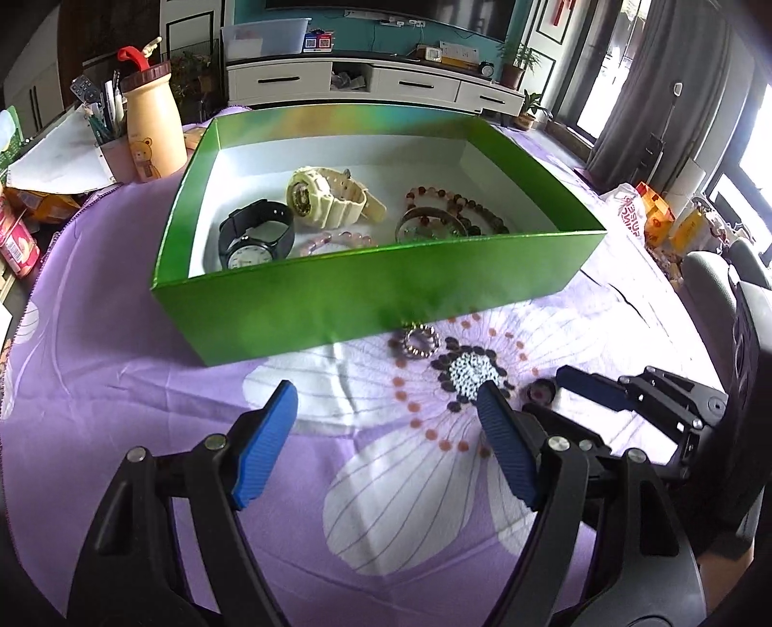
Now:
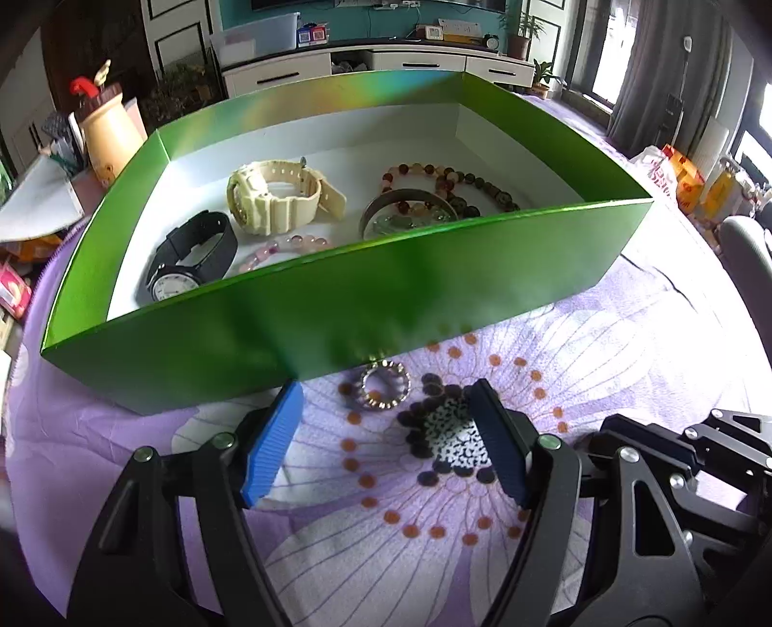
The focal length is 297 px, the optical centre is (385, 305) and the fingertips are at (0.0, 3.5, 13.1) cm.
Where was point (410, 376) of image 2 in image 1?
[438, 337]
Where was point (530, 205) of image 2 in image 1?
[516, 229]
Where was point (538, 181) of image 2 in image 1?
[524, 211]
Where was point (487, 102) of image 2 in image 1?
[487, 142]
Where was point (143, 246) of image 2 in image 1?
[205, 220]
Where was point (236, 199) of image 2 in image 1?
[294, 195]
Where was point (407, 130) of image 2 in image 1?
[423, 157]
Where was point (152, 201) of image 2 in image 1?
[210, 183]
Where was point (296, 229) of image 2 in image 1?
[345, 227]
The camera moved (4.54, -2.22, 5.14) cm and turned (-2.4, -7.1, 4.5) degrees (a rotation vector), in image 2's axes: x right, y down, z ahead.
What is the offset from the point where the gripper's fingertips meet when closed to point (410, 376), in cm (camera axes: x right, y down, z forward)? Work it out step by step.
Match in image 1: (438, 337)
Lens distortion: small
Without the rotation = (438, 337) rotated by (2.4, 7.1, -4.5) degrees = (479, 319)
Parallax in x = 479 - 410 = 69 px
Pixels from centre = 479 - 385 = 94 px
Depth = (focal length * move right - pixels from centre * move ahead) / parallax = (297 * 4.54 - 94 * 5.14) / 69 = (1348.38 - 483.16) / 69 = 865.22 / 69 = 12.5 cm
Right of the camera = (x - centre x) * depth / focal length = (410 - 385) * 12.5 / 297 = 1.1 cm
Down from the camera = (y - centre y) * depth / focal length = (376 - 305) * 12.5 / 297 = 3.0 cm
Offset = (right, down, depth) - fingertips = (1.1, 3.0, 12.5) - (0.0, 3.5, 13.1) = (1.1, -0.5, -0.6) cm
Between the fingers? yes
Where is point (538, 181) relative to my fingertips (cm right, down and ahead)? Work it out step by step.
Match in image 1: (524, 211)
Lens distortion: too large to triangulate
Depth ≈ 17.6 cm
Right of the camera ≈ 10.8 cm
Down from the camera ≈ -8.7 cm
Offset = (right, down, depth) - fingertips = (10.8, -8.7, 17.6) - (0.0, 3.5, 13.1) = (10.8, -12.2, 4.5) cm
Between the fingers? no
